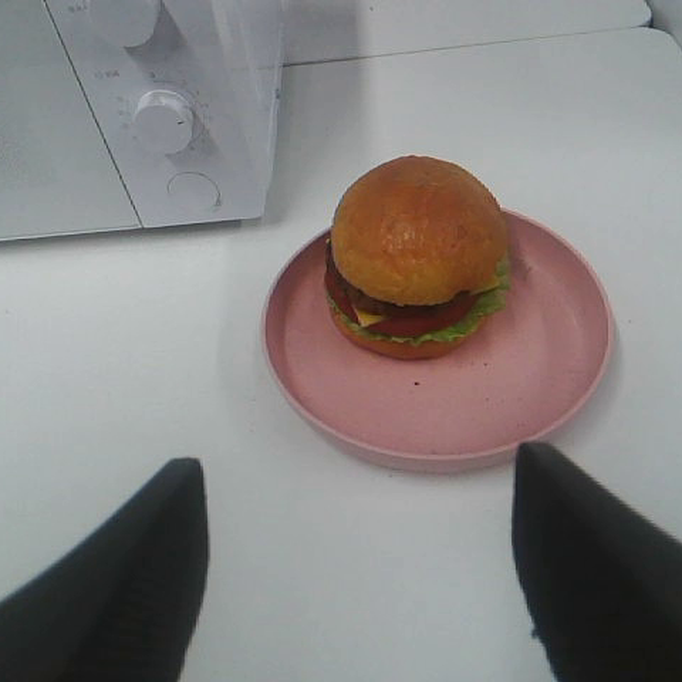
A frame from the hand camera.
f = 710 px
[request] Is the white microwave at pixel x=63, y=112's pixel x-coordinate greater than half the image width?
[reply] no
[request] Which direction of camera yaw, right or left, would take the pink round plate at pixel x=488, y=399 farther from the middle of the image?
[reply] left
